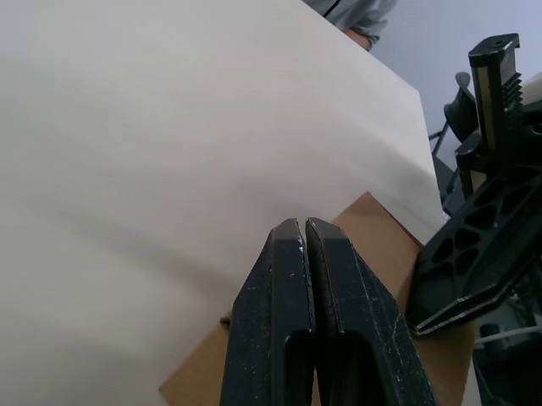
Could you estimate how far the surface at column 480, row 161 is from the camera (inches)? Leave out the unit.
5.5
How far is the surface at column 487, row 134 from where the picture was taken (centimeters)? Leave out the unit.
13.3
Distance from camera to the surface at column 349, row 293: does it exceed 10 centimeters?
No
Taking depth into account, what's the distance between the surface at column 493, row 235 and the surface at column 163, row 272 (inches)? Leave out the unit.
4.9
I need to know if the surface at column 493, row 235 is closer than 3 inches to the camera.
No
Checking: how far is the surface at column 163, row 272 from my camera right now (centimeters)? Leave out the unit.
13.7
